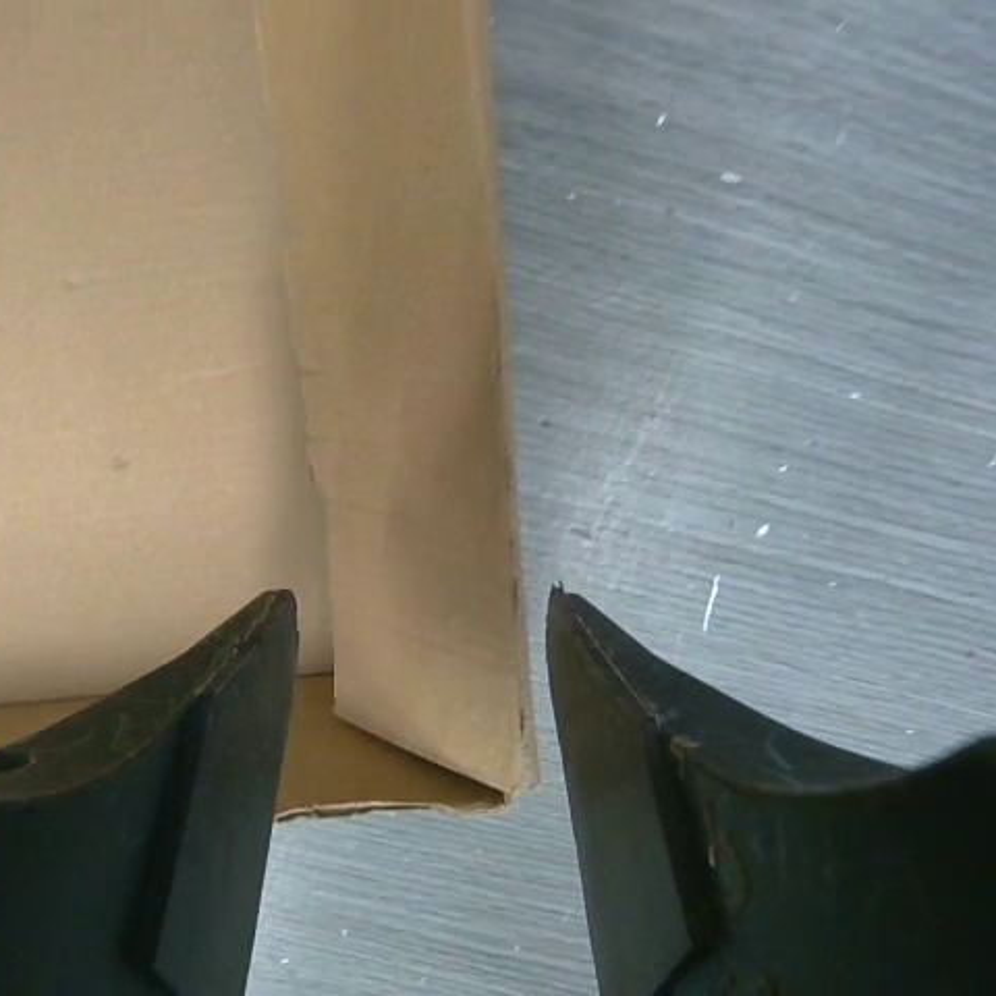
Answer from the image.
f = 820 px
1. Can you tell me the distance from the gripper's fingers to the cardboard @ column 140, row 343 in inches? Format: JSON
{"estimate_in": 4.2}
